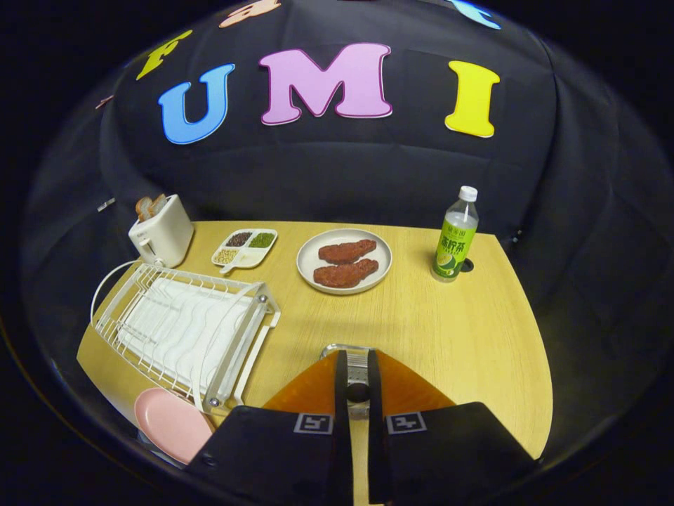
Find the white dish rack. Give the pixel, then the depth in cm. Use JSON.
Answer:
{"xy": [186, 330], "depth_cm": 35.0}

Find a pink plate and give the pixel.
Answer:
(168, 422)

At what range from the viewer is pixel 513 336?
28.9 cm

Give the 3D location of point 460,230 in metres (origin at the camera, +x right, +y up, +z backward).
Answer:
(0.205, 0.044, -0.342)

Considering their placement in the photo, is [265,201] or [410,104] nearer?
[410,104]

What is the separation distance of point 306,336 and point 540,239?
2.711 ft

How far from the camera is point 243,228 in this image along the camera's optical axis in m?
0.656

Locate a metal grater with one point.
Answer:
(354, 365)

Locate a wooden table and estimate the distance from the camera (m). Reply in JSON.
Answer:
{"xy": [467, 330], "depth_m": 0.320}

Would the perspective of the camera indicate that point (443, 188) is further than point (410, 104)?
Yes

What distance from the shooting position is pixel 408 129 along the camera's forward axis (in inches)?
19.48

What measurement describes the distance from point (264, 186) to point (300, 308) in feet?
1.502

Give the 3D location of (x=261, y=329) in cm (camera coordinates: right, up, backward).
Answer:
(-13.4, -14.9, -36.6)

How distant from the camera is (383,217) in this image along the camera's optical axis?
2.201 ft

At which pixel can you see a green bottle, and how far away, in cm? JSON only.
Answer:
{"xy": [456, 239], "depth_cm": 35.4}

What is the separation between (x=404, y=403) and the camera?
0.075m

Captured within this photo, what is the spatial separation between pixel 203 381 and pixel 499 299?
0.563 metres

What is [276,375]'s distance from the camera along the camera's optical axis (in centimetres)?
28.6

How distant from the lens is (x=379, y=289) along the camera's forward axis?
1.374 feet

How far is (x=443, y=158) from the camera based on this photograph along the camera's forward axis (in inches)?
20.93

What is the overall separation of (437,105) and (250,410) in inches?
27.29

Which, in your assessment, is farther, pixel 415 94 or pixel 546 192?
pixel 546 192
